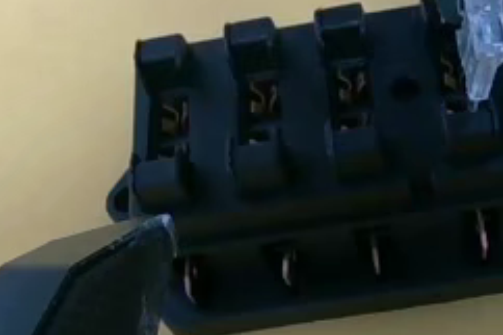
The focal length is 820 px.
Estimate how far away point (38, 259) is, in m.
0.08
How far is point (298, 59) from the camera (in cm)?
13.7
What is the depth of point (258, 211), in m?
0.12
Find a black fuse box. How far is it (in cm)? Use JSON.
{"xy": [321, 159], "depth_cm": 12.5}
